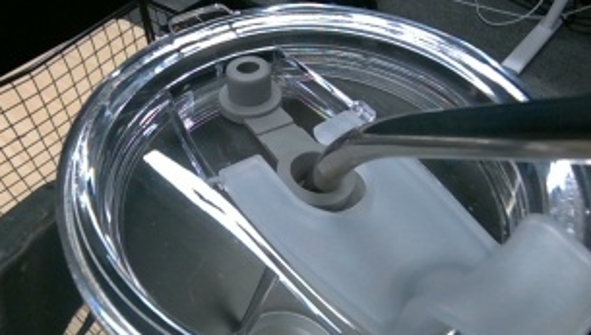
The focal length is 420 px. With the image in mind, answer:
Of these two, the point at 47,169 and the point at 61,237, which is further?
the point at 47,169

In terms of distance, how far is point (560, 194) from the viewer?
7.6 cm

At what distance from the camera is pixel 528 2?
1810mm

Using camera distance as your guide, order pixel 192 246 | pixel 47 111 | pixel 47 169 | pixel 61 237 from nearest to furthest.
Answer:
pixel 61 237 → pixel 192 246 → pixel 47 169 → pixel 47 111

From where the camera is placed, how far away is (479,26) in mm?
1698

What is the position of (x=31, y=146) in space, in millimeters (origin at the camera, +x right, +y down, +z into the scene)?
(-275, -22, 416)

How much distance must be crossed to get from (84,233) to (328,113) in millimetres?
68

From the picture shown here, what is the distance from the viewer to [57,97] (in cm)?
46.3

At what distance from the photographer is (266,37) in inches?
4.80

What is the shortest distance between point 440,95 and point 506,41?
175.6 cm

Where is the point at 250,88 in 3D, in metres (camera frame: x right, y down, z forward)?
(-0.011, -0.020, 0.104)

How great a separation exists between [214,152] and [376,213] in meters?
0.041

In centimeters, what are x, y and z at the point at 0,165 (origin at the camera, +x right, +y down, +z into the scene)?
(-29.6, -0.2, 39.8)

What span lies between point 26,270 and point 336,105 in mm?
83

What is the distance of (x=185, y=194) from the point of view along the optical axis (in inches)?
3.81

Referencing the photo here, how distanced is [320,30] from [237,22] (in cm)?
2.4

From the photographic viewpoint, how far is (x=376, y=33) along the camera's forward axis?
119 millimetres

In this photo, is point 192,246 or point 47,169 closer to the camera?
point 192,246

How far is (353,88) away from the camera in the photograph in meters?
0.122

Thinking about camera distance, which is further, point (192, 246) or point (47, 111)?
point (47, 111)

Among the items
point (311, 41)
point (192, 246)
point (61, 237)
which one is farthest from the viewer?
point (311, 41)

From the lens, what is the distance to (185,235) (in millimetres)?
94

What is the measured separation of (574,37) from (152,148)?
6.496ft
